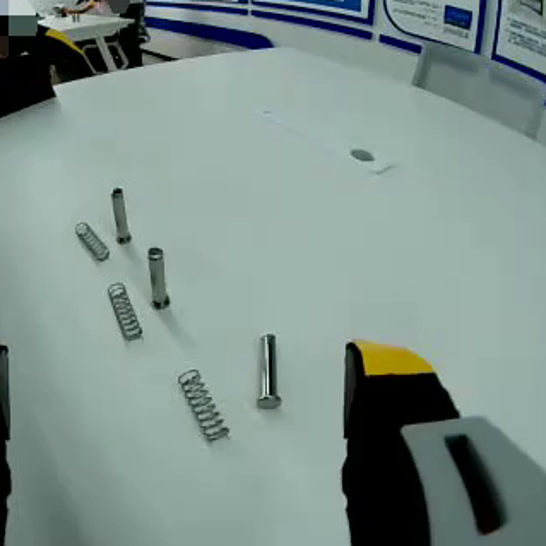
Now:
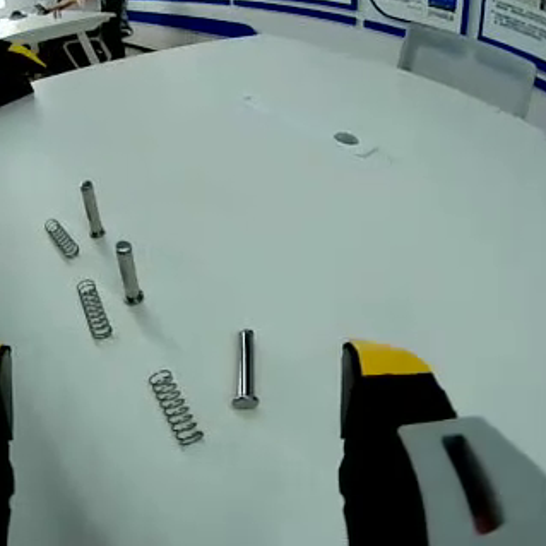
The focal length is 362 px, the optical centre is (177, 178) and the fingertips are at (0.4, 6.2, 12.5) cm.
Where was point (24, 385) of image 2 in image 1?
[50, 383]
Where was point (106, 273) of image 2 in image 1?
[136, 277]
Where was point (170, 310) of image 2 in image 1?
[196, 313]
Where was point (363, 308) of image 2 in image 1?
[375, 315]
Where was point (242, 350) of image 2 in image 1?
[265, 353]
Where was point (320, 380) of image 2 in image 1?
[331, 382]
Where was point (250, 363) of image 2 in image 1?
[273, 366]
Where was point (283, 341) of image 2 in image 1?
[305, 345]
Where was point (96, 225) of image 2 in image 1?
[124, 230]
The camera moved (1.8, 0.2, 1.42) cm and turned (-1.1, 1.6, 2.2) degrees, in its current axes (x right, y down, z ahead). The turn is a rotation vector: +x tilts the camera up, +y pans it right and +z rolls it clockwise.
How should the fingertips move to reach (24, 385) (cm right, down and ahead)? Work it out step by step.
In image 1: (50, 383)
Lens distortion: too large to triangulate
Depth by eye: about 20.8 cm
Right of the camera: about -10.8 cm
Down from the camera: about 14.6 cm
Offset = (right, down, depth) - fingertips = (-10.8, 14.6, 20.8) - (0.4, 6.2, 12.5) = (-11.2, 8.4, 8.3) cm
Between the fingers? no
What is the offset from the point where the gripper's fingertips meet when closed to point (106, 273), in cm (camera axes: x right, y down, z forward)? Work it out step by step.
In image 1: (136, 277)
Lens distortion: small
With the camera's turn undone = (136, 277) rotated by (1.1, -1.6, -2.2) degrees = (130, 272)
Parallax in x = 130 - 106 = 24 px
Pixels from centre = 130 - 177 = -47 px
Depth = (focal length * move right - pixels from centre * move ahead) / parallax = (362 * 1.8 - (-47) * 1.42) / 24 = (651.6 - (-66.74)) / 24 = 718.34 / 24 = 29.9 cm
Right of the camera: about -6.1 cm
Down from the camera: about 8.1 cm
Offset = (right, down, depth) - fingertips = (-6.1, 8.1, 29.9) - (0.4, 6.2, 12.5) = (-6.5, 1.9, 17.4) cm
Between the fingers? no
